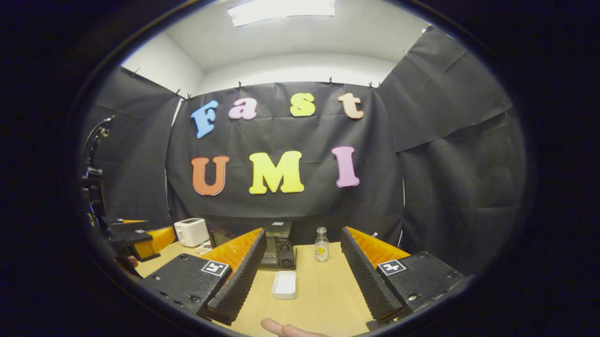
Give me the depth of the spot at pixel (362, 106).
Approximately 105 cm.
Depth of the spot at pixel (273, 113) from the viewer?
Maybe 105 cm.
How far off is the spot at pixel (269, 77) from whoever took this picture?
About 140 cm from the camera.
